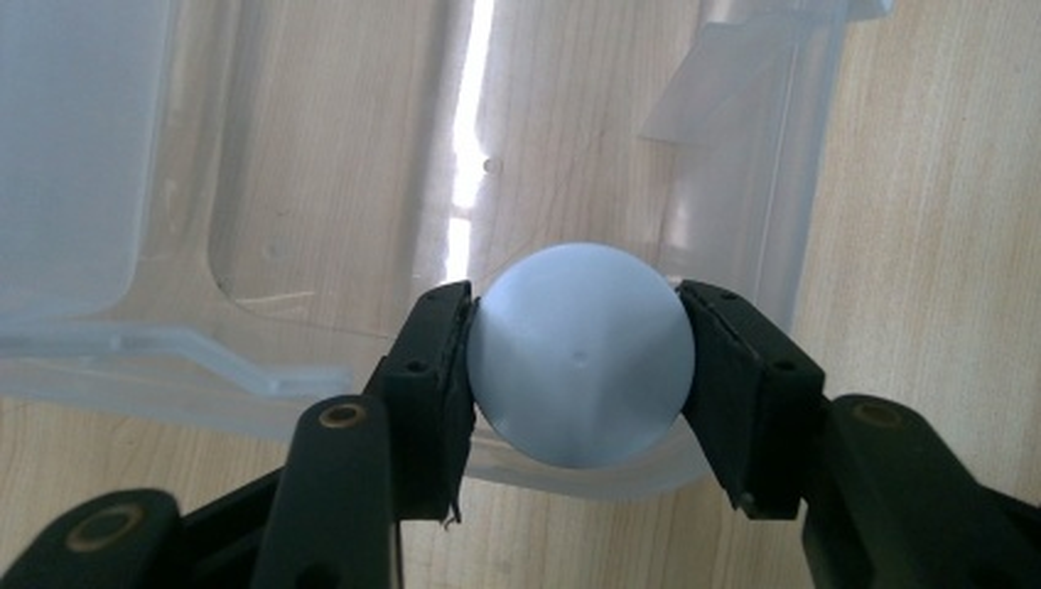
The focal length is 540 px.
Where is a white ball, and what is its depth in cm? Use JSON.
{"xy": [580, 347], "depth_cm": 7.9}
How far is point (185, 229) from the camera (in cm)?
20.9
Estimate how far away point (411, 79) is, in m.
0.203
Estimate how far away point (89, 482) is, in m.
0.215
